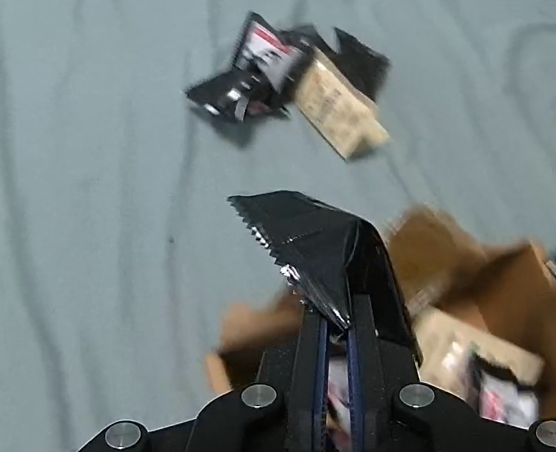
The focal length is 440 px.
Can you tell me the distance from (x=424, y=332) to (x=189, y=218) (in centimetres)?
16.3

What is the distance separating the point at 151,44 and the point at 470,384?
0.362 m

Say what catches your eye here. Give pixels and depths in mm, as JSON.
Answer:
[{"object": "cardboard box", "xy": [522, 278], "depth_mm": 220}, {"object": "black packet", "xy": [322, 249], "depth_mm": 119}]

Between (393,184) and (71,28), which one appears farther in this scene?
(71,28)

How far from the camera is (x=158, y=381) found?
0.789 feet

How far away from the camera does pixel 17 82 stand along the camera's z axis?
340 mm

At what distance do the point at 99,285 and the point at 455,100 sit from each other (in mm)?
316

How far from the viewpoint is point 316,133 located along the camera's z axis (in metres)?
0.327

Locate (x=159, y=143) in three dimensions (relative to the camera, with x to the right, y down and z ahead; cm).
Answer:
(-8.8, -5.9, 31.5)

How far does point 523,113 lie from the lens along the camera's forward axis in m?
0.349

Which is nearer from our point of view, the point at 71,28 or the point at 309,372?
the point at 309,372

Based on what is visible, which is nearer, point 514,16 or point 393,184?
point 393,184

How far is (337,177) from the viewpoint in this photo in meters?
0.309

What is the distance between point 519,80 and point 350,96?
0.204 m

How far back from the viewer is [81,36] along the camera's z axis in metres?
0.369

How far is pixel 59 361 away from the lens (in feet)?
0.784

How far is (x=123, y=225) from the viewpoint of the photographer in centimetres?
28.3

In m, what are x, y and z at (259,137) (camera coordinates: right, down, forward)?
(-0.015, -0.064, 0.322)
